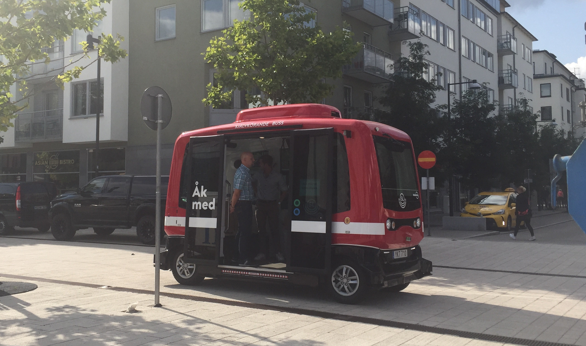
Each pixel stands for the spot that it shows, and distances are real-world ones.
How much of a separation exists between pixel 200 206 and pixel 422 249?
7.99 meters

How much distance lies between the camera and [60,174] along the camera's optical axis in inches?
1171

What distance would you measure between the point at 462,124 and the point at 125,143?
57.4 ft

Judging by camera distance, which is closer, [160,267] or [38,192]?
[160,267]

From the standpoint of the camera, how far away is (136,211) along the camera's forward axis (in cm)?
1673

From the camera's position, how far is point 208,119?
24.2m

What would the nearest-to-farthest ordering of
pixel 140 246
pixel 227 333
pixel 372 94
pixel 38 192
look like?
1. pixel 227 333
2. pixel 140 246
3. pixel 38 192
4. pixel 372 94

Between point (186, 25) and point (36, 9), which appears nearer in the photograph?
point (36, 9)

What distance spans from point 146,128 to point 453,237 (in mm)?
14439

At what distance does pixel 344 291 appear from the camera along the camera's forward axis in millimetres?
7957

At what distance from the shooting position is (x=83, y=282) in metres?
9.77

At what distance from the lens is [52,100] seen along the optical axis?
29703 mm

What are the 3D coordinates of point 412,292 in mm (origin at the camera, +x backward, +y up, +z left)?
(-9023, -1862, -1866)

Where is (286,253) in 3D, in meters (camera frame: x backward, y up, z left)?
(-8.24, -1.15, 0.10)

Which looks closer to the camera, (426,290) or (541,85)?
(426,290)

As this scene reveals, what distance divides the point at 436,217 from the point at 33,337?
30.0 metres

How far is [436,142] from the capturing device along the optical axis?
1017 inches

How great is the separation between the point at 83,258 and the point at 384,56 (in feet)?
66.9

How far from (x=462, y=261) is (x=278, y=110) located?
20.7ft

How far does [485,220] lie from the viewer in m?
22.7

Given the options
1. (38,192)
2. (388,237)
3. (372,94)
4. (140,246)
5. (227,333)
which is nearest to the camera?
(227,333)

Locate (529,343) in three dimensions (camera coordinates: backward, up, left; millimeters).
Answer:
(-5730, -1694, -2346)

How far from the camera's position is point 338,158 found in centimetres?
801
